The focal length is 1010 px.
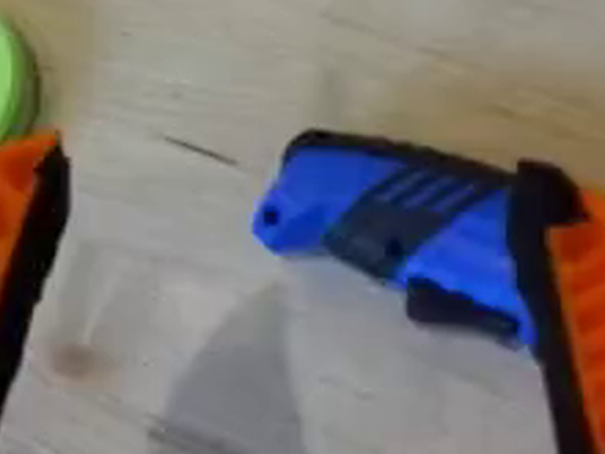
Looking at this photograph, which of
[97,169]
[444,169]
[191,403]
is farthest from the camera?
[97,169]

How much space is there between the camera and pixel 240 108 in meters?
0.37

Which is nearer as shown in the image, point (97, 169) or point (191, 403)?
point (191, 403)

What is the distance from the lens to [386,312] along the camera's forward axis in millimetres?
341

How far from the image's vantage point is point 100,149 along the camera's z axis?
36.8cm

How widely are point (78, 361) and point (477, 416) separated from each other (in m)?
0.13

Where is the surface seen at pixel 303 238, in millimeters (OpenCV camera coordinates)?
(0, 3, 325)

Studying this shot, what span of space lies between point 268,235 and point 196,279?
1.60 inches

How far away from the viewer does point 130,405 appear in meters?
0.34

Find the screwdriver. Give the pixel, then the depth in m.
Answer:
(477, 235), 0.307 m

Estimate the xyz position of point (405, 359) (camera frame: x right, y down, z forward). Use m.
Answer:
(0.033, 0.043, 0.337)

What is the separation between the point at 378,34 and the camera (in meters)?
0.37

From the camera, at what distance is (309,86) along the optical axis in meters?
0.37

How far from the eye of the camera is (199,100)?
0.37 metres

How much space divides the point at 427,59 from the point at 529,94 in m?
0.04

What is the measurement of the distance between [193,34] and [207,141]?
0.04 m

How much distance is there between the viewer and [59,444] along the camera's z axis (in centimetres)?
34.1
